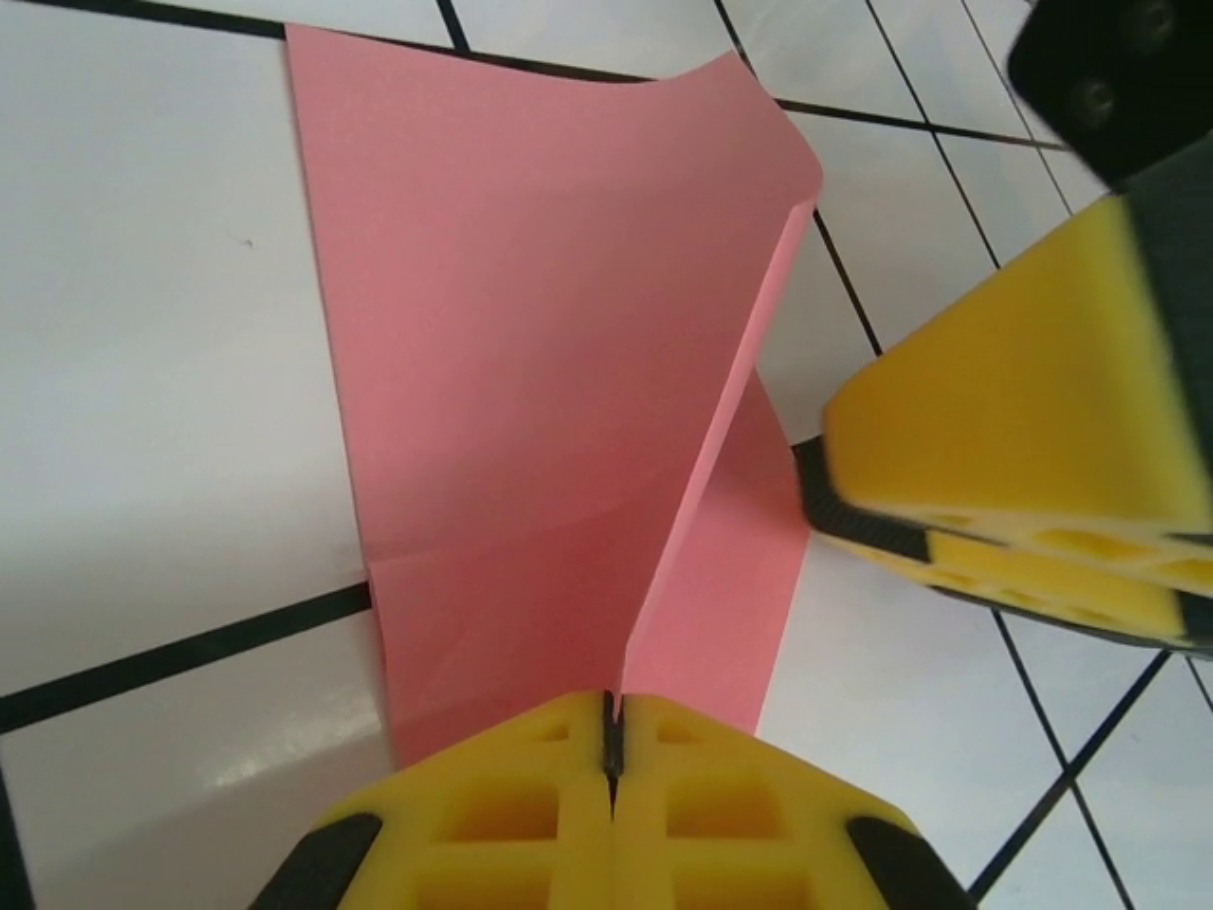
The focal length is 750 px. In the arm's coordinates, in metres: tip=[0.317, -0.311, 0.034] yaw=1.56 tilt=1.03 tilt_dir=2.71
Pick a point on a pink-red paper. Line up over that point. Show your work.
Pink-red paper: at (554, 254)
Spot straight below the gripper: (518, 745)
Offset right in the image ≈ 0.001 m
Offset up in the image ≈ 0.092 m
Image right, in the arm's axes = (cos(yaw), sin(yaw)) = (cos(1.56), sin(1.56)) = (0.011, 1.000)
Image up, in the arm's axes = (-sin(yaw), cos(yaw)) = (-1.000, 0.011)
Move = offset right × image right + offset up × image up = 0.001 × (0.011, 1.000) + 0.092 × (-1.000, 0.011) = (-0.092, 0.002) m
Goal = tip + move = (0.317, -0.311) + (-0.092, 0.002) = (0.225, -0.309) m
Length of the move = √((-0.092)² + 0.002²) = 0.092 m
Lined up before the move (within 0.02 m)? 0.092 ≥ 0.02, so no
